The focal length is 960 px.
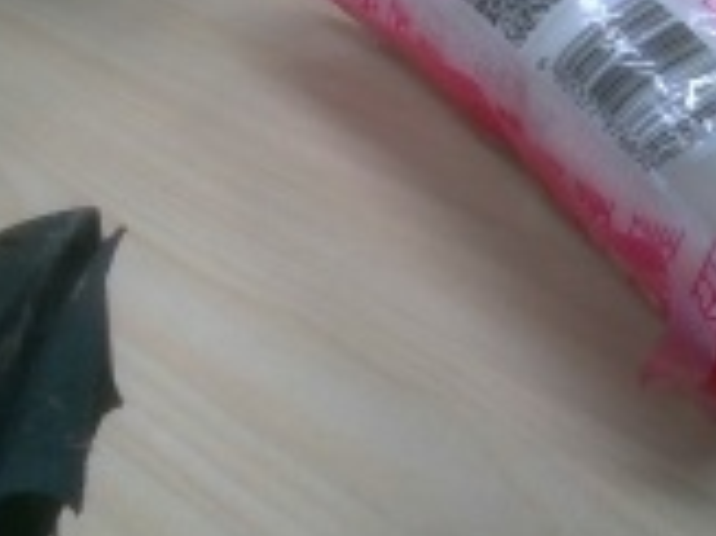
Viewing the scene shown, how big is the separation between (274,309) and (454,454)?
46 mm

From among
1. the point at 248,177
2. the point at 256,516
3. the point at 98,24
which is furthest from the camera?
the point at 98,24

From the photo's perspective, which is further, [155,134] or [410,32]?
[155,134]

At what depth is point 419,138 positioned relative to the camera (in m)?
0.21

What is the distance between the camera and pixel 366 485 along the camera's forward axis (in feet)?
0.53

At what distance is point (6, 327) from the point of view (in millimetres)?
75

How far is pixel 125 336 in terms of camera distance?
18.6cm

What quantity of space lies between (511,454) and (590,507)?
0.01 metres

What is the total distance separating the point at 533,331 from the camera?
0.18 metres

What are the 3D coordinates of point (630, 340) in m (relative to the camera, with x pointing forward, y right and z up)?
(0.173, 0.049, -0.013)

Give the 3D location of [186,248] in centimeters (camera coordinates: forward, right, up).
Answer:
(19.8, -3.5, 0.4)

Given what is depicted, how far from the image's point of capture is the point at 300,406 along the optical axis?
172 millimetres

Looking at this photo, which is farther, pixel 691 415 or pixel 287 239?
pixel 287 239

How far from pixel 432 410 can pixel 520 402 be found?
0.01 meters

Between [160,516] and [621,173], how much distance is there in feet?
0.31

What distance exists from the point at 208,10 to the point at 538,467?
150 mm

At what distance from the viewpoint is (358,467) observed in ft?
0.54

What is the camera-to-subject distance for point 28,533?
3.03 inches

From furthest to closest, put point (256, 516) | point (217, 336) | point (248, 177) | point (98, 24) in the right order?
point (98, 24) → point (248, 177) → point (217, 336) → point (256, 516)

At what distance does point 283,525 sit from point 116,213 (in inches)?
3.24

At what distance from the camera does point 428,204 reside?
0.650 feet

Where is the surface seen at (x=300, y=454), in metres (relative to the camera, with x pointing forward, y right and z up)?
(0.167, -0.010, -0.032)

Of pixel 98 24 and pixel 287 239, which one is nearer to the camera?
pixel 287 239
